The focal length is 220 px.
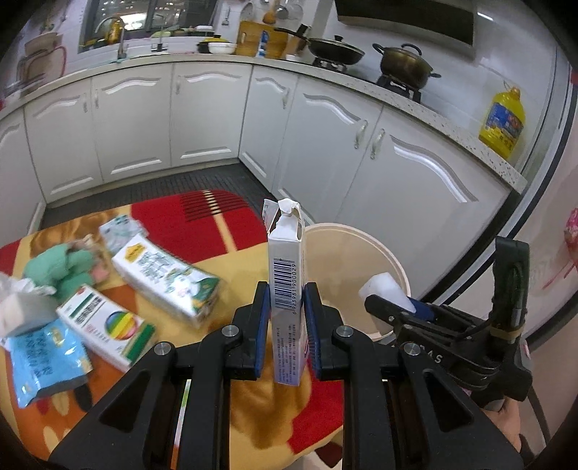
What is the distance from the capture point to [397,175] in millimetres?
593

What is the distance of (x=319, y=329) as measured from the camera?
8.2 centimetres

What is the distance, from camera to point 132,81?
0.705 meters

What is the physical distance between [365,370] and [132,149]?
4.565 ft

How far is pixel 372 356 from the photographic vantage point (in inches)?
2.45

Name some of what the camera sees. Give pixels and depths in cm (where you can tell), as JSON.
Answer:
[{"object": "round cream plastic bucket", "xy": [382, 253], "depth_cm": 46.6}, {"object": "rainbow-coloured circle", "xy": [123, 326], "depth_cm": 14.9}, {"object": "blue foil pouch", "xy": [45, 357]}, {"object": "long white-and-green printed pack", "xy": [167, 280], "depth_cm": 18.7}, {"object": "crumpled green cloth", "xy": [68, 265]}]

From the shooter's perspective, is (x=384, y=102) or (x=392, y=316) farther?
(x=384, y=102)

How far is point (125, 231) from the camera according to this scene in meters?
0.226

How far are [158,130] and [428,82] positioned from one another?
1.475 metres

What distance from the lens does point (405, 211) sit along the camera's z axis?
0.605m

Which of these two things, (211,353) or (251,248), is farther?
(251,248)

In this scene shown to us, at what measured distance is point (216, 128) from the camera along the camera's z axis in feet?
3.957

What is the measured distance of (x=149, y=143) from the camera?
40.08 inches

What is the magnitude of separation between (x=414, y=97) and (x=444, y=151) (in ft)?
1.388

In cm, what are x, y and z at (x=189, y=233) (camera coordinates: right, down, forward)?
(-13.2, -0.4, 28.4)

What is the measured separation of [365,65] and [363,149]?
0.856m

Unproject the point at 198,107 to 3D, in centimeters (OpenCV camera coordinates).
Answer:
(-50.0, -73.3, 104.2)

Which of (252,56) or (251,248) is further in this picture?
(252,56)
